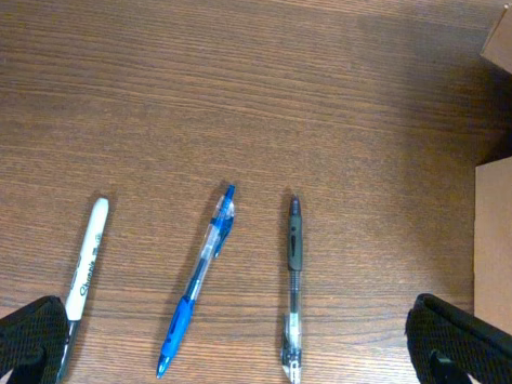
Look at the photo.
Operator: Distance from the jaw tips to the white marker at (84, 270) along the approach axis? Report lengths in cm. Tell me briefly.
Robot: I'd say 12.4 cm.
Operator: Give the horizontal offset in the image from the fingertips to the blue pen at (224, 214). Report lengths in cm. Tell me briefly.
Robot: Around 1.4 cm to the left.
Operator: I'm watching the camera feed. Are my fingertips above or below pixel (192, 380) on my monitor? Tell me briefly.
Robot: The fingertips appear above pixel (192, 380) in the picture.
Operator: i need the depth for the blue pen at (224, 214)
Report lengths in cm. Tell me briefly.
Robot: It's about 26.1 cm away.
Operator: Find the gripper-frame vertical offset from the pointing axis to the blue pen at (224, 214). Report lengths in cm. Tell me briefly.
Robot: Go 5.9 cm down.
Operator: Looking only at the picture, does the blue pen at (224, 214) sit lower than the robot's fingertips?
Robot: No.
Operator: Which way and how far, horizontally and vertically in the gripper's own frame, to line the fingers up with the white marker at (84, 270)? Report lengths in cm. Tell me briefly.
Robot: Move 11.0 cm to the left and 8.6 cm down.
